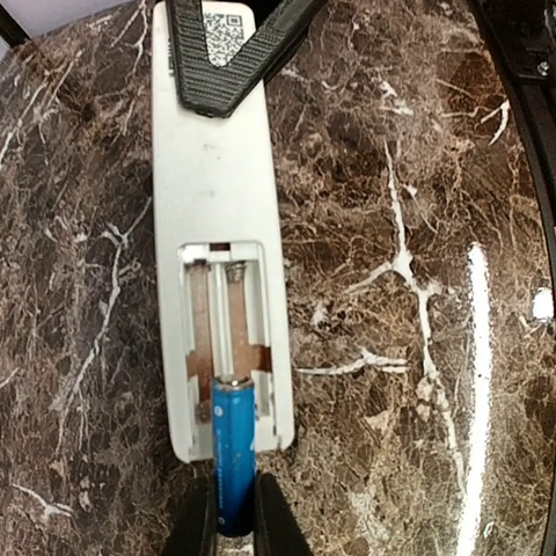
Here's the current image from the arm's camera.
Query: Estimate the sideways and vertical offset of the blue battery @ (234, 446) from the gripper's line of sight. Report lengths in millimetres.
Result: left: 1, then up: 18
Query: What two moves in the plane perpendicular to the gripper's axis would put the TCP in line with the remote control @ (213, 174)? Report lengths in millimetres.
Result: left: 6, then up: 70
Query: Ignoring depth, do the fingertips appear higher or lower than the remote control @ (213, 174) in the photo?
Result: lower
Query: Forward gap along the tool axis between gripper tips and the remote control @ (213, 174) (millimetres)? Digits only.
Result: 49
